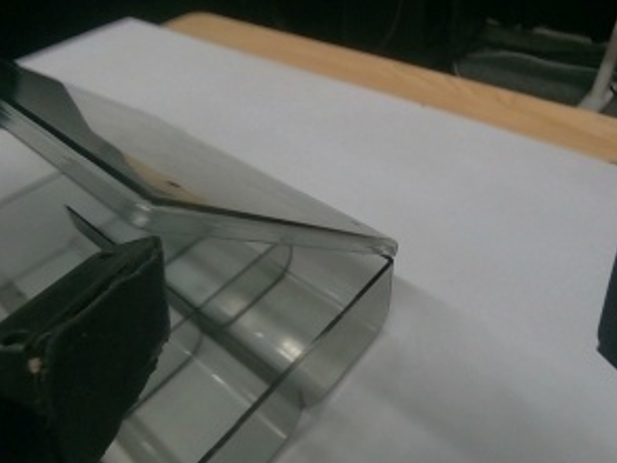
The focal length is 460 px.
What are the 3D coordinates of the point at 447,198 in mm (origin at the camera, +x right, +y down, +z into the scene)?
(86, -20, 277)

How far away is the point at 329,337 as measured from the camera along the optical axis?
181 millimetres

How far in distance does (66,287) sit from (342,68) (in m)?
0.430

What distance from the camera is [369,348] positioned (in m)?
0.209

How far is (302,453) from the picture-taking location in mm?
178

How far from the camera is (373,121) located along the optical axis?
347mm

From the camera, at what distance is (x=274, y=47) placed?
0.504 m

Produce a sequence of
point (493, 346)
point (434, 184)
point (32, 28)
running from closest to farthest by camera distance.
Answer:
point (493, 346)
point (434, 184)
point (32, 28)

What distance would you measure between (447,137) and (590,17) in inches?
73.27

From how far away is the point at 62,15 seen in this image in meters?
0.729

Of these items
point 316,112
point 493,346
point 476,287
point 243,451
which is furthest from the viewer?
point 316,112

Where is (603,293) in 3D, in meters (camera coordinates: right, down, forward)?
(0.146, 0.031, 0.216)

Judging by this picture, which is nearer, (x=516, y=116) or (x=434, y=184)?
(x=434, y=184)

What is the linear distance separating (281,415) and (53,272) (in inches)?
6.23

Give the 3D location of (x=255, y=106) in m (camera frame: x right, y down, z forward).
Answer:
(-0.043, -0.103, 0.378)

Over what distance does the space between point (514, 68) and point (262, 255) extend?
1.765 metres

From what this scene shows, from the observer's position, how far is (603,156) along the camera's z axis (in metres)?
0.325

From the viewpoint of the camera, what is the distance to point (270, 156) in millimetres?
325

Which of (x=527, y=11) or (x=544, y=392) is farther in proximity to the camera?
(x=527, y=11)

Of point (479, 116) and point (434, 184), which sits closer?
point (434, 184)

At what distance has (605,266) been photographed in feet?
0.751

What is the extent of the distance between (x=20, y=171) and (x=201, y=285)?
0.191m

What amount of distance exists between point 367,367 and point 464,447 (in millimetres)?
50
